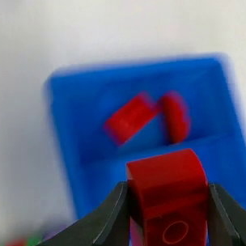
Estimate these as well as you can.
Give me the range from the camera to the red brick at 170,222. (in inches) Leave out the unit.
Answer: 5.1
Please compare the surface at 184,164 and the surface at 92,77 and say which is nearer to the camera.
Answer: surface at 184,164
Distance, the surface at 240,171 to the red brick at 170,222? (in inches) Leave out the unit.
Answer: 10.2
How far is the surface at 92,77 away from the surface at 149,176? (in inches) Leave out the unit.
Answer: 7.9
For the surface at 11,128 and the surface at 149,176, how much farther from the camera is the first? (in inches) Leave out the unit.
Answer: 9.2
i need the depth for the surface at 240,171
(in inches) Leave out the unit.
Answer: 14.2
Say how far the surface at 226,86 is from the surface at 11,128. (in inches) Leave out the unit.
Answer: 9.6
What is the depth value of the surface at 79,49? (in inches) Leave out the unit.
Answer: 15.8
